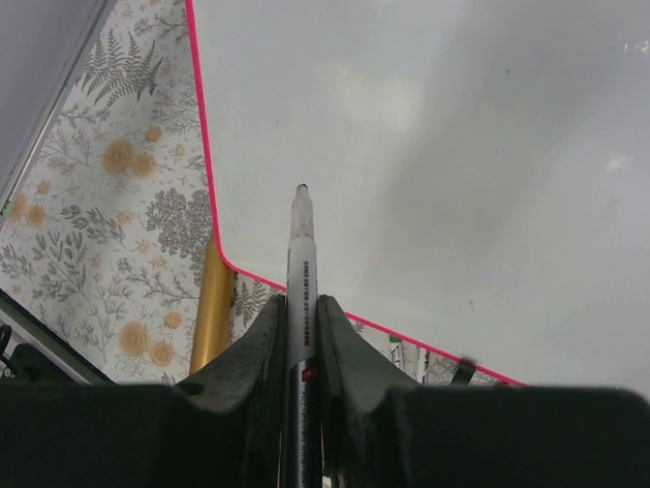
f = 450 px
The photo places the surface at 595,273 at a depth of 287 millimetres.
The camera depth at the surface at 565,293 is 306 millimetres.
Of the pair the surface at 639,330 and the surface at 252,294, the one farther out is the surface at 252,294.
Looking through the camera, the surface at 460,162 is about 279 millimetres away.
